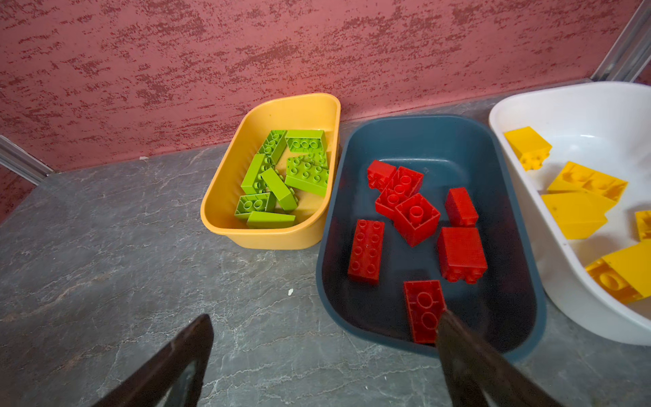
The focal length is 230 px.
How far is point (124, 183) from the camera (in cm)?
46.6
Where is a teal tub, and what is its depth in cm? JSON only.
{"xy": [440, 141], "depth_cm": 29.9}
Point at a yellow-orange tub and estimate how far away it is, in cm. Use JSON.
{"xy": [268, 239], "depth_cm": 25.6}
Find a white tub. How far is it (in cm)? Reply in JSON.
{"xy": [580, 116], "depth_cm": 27.6}
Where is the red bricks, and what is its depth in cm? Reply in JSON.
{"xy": [415, 214], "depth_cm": 24.5}
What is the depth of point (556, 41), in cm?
34.6
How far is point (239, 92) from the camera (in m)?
0.416
